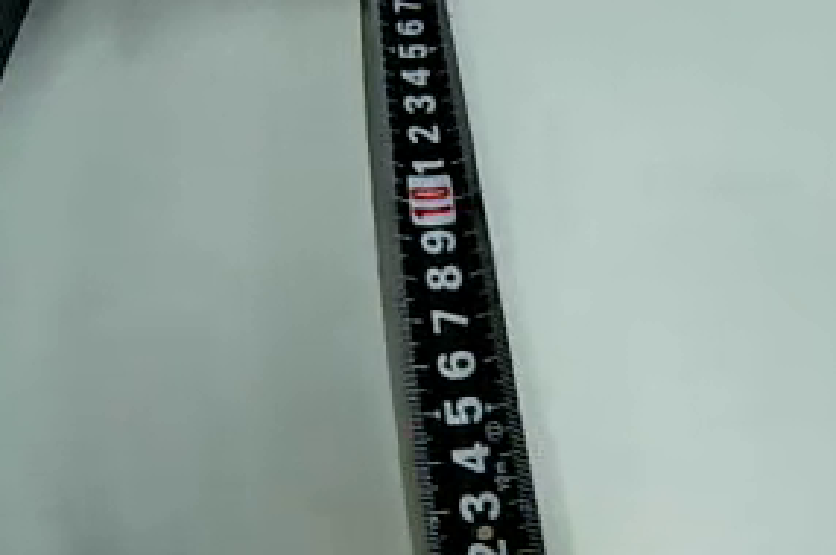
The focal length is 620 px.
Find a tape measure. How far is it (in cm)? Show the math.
Position in the image: (454, 381)
Edges: (388, 293), (494, 275)
Span in pixels = √((494 - 388)² + (293 - 275)²) = 108 px
Physical span ≈ 2.2 cm
Depth = focal length · physical span / span in pixels = 620 · 2.2 / 108 = 12.6 cm
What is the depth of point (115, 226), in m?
0.155
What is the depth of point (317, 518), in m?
0.132
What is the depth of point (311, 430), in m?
0.139
